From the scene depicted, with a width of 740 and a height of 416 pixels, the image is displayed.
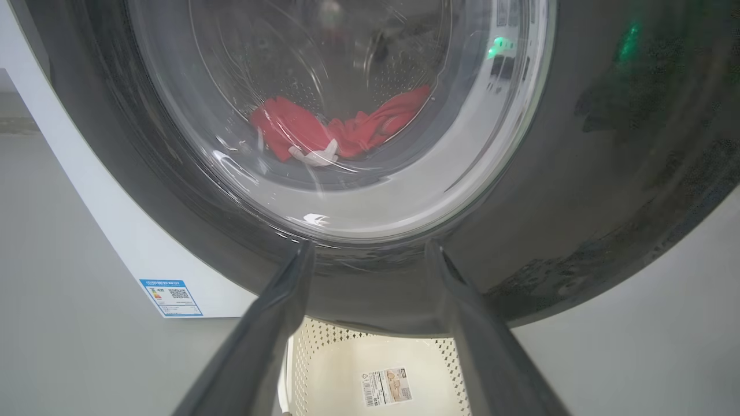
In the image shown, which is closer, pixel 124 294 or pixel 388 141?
pixel 388 141

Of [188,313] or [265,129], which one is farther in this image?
[188,313]

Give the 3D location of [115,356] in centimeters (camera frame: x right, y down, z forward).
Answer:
(-44.7, 27.1, 47.1)

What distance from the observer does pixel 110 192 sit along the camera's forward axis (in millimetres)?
328

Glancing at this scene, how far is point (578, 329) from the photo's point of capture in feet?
1.90

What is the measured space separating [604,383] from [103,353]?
0.92 metres

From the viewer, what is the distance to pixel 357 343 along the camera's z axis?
0.52m

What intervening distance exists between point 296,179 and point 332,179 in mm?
47

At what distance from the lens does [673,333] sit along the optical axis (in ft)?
1.91

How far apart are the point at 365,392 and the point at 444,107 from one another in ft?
1.49

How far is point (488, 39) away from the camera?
284 mm

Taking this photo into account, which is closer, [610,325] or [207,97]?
[207,97]

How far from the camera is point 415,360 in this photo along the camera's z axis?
500mm

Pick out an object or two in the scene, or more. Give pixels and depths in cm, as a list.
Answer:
- basket [370,358]: 49.8 cm

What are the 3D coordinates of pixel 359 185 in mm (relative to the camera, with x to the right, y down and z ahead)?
(-11, -24, 376)

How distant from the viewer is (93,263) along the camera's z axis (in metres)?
0.61

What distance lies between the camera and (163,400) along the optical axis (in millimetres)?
429

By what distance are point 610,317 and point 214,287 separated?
32.48 inches
